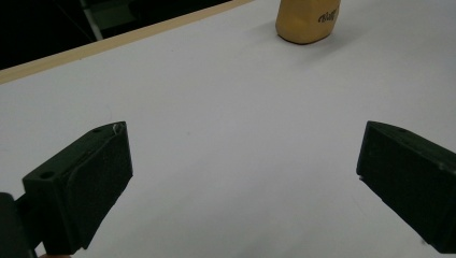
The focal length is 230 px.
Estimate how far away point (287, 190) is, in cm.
16.7
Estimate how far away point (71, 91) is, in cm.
27.1
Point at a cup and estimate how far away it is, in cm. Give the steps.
Pixel: (308, 20)
Opposite edges: (275, 22), (335, 22)
Span in pixels = 335 - 275 = 60 px
Physical span ≈ 7.8 cm
Depth = focal length · physical span / span in pixels = 230 · 7.8 / 60 = 29.9 cm
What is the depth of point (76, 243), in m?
0.06
